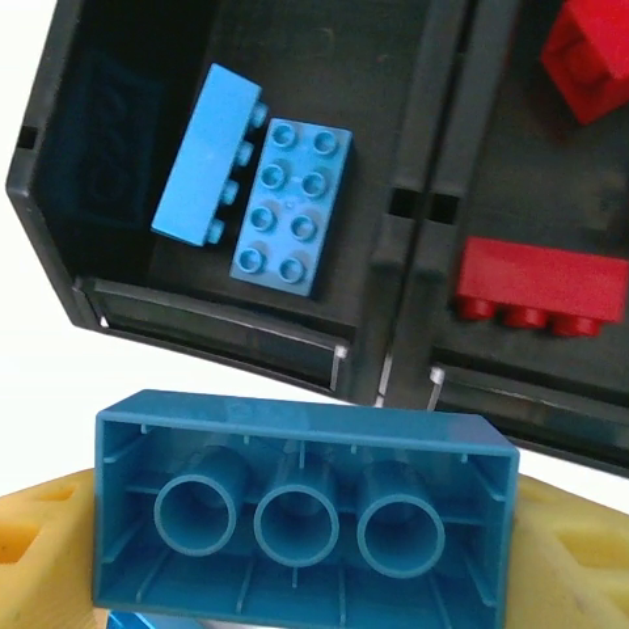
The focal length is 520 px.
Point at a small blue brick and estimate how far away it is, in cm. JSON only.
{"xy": [229, 110], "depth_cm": 18.8}
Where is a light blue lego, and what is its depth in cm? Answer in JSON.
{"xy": [253, 511], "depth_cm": 8.8}
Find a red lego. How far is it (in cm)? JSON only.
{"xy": [611, 49], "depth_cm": 16.0}
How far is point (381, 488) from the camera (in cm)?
8.0
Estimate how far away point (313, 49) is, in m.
0.216
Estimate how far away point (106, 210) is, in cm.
18.8
